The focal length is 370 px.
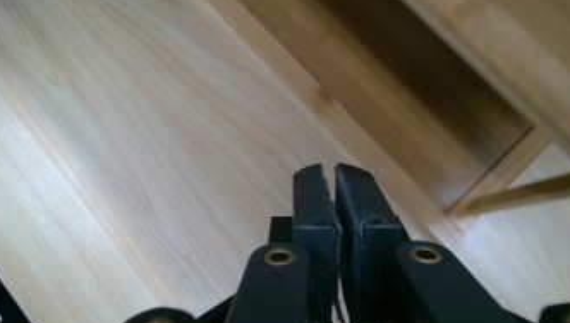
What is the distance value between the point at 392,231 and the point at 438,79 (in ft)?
0.968

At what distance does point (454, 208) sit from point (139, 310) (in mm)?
266

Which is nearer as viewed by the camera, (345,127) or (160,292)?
(160,292)

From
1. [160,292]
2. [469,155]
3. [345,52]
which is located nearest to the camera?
[160,292]

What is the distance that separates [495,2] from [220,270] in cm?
25.3

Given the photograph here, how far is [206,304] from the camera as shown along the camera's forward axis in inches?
11.46

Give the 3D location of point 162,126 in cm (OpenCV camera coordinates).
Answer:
(-10.6, -3.0, 32.8)

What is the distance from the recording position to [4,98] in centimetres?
33.3

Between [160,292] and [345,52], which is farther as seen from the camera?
[345,52]

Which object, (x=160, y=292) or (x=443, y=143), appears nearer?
(x=160, y=292)

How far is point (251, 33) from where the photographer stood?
347 millimetres

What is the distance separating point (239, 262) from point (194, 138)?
112mm

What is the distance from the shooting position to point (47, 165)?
31.9cm

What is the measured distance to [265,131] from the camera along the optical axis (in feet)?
1.073

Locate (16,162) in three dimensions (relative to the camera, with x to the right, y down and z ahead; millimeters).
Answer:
(-225, 1, 319)

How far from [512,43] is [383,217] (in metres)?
0.102

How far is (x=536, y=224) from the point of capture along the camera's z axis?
0.306m

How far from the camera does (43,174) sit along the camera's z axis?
317mm

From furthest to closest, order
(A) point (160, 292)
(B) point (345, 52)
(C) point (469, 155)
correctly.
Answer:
1. (B) point (345, 52)
2. (C) point (469, 155)
3. (A) point (160, 292)

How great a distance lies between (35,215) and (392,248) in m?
0.323

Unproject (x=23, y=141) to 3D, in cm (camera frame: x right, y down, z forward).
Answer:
(-22.2, -1.7, 32.4)

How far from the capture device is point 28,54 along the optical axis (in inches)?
13.50

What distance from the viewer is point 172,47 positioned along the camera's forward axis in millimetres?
345
